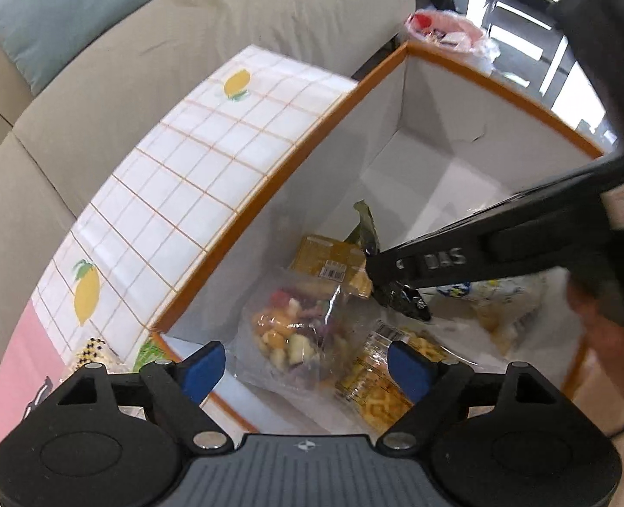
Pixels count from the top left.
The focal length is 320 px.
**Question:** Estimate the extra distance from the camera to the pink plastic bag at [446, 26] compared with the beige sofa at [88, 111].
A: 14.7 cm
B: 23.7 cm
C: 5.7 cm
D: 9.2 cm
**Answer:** B

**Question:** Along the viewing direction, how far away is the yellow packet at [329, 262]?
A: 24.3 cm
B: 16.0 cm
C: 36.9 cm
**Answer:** A

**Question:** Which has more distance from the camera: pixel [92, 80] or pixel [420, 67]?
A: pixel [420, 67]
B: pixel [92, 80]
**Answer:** B

